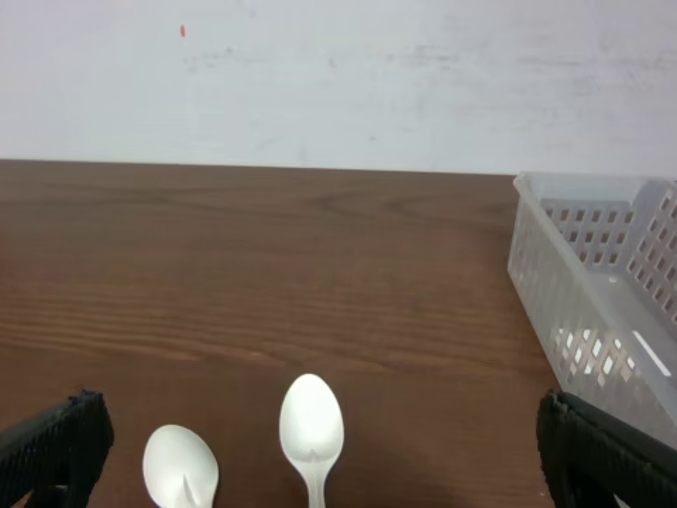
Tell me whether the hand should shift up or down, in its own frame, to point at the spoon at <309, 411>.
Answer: down
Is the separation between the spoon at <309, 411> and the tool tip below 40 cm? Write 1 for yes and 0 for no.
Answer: 1
